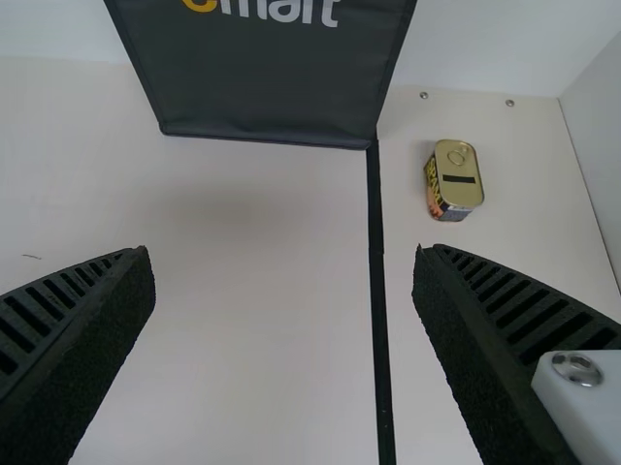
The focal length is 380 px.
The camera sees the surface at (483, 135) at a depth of 568 mm.
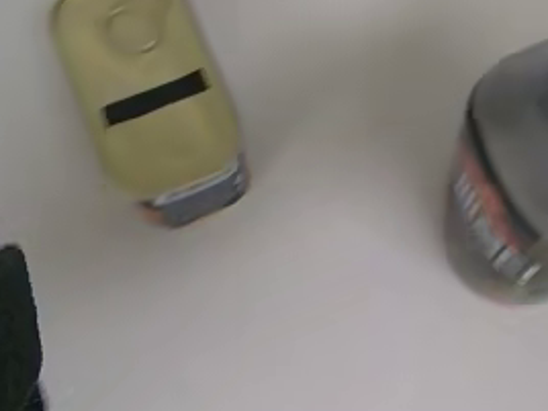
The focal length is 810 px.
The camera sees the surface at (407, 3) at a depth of 379 mm.
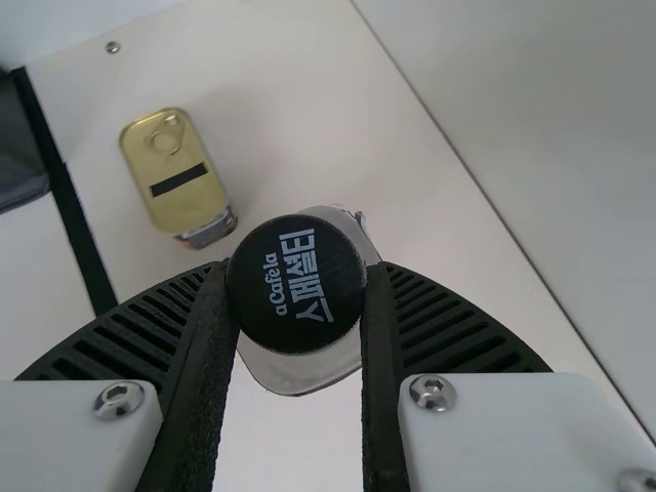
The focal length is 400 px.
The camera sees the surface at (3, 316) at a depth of 304 mm.
